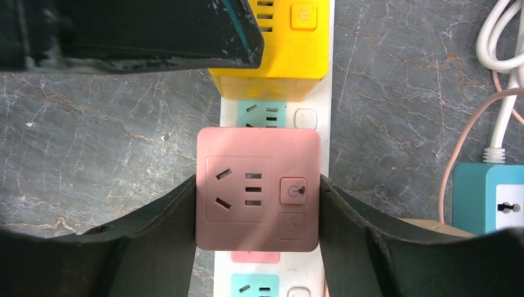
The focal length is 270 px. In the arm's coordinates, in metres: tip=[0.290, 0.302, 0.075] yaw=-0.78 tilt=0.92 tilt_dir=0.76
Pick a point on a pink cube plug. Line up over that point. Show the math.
Pink cube plug: at (258, 179)
Where the gripper would land: (257, 179)
Offset right in the picture ≈ 0.000 m
Offset up in the picture ≈ 0.001 m
Picture right, in the arm's axes = (cos(yaw), sin(yaw)) = (cos(-0.78), sin(-0.78)) = (0.711, -0.703)
Picture up, in the arm's axes = (-sin(yaw), cos(yaw)) = (0.703, 0.711)
Move = offset right × picture right + offset up × picture up = 0.000 × (0.711, -0.703) + 0.001 × (0.703, 0.711) = (0.001, 0.001) m
New position = tip + move = (0.290, 0.302) + (0.001, 0.001) = (0.291, 0.303) m
Length of the move = √(0.001² + 0.001²) = 0.001 m
Lined up before moving (within 0.02 m)? 0.001 < 0.02, so yes
